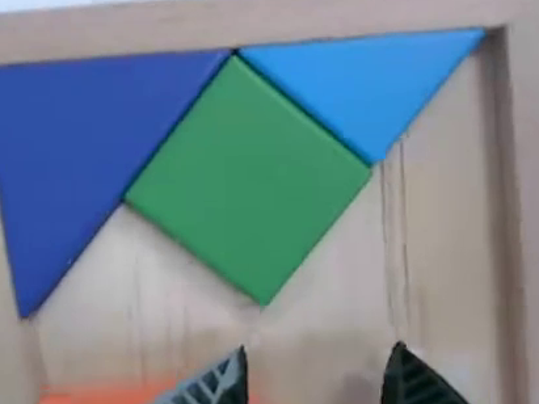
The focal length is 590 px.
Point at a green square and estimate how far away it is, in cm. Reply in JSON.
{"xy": [249, 185], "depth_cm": 12.5}
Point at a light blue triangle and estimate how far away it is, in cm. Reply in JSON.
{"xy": [366, 74], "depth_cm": 12.3}
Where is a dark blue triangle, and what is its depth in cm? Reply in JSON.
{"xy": [58, 159], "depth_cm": 12.3}
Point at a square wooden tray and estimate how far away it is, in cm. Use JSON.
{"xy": [530, 211], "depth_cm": 13.0}
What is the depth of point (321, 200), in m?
0.126
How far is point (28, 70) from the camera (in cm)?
12.0
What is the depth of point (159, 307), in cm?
13.1
